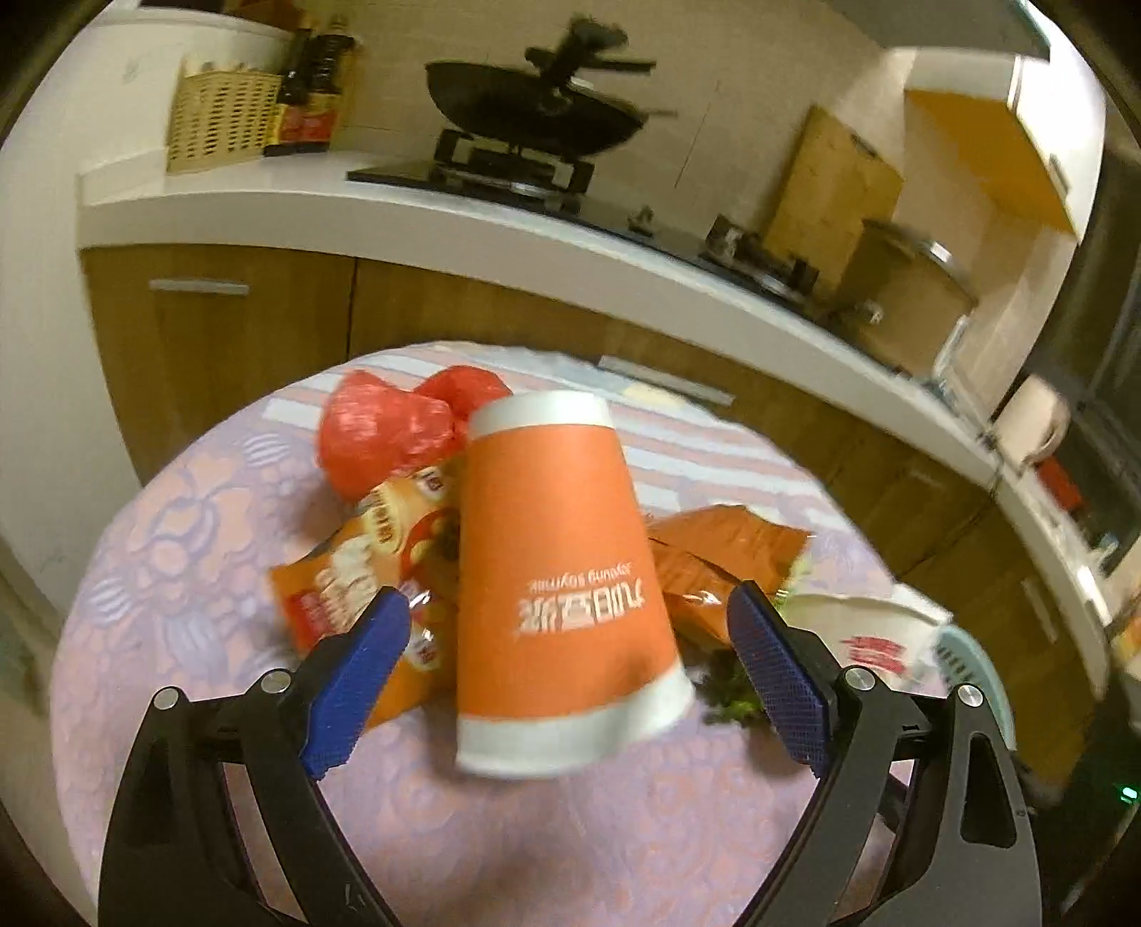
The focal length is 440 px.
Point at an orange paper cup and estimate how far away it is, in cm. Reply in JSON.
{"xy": [563, 570], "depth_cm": 12.3}
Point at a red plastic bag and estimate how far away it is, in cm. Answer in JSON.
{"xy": [399, 436], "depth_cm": 15.9}
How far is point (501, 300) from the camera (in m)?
0.336
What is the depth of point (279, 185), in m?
0.255
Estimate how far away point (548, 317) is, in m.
0.350
